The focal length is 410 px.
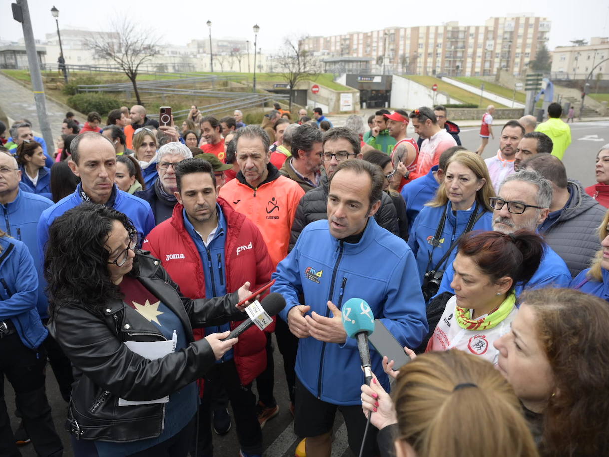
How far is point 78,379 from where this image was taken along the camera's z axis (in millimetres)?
2231

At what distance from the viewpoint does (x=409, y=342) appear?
2385mm

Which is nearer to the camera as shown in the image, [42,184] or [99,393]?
[99,393]

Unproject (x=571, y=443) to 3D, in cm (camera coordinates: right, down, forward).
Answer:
(91, 73, 138)

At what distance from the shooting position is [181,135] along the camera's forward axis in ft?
33.4

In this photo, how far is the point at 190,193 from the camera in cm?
295

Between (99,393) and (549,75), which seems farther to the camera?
(549,75)

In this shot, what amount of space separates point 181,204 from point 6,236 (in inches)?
52.8

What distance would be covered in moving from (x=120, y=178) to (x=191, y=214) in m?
2.06

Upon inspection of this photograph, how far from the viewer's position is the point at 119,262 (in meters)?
2.09

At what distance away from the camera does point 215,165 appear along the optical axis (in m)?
4.12

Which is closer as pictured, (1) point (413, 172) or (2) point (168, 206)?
(2) point (168, 206)

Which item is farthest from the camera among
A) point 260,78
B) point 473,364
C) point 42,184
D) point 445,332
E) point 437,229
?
point 260,78

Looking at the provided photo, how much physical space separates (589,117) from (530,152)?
5349 centimetres

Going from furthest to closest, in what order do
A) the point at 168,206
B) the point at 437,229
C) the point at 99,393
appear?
the point at 168,206, the point at 437,229, the point at 99,393

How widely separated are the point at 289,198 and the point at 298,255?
1.20 meters

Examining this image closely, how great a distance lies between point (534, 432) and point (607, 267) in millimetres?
1324

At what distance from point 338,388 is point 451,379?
1.51 m

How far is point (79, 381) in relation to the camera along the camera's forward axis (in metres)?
2.16

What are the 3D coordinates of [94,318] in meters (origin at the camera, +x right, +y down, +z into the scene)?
(-1.01, 0.43, 1.97)

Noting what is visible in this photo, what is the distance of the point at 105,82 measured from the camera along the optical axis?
28.8 meters

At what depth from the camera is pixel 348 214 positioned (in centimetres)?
245

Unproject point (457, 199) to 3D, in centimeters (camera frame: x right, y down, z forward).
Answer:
(130, -24, 345)
